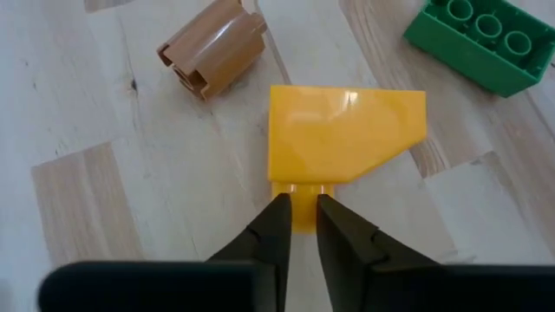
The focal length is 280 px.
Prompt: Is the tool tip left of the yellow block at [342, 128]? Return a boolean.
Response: True

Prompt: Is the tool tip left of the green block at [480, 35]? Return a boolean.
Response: True

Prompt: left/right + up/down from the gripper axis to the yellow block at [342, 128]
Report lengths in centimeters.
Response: Right by 1.5 centimeters / up by 2.8 centimeters.

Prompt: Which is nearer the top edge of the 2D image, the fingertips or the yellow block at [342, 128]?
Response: The yellow block at [342, 128].

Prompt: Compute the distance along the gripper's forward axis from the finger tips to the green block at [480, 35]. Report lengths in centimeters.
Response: ~5.3 centimeters.

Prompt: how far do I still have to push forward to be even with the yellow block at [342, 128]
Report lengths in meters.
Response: ~0.011 meters.

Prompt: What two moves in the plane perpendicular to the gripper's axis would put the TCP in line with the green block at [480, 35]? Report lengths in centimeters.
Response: Right by 8.9 centimeters / up by 6.4 centimeters.

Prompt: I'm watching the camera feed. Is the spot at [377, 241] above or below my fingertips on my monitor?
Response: Below.

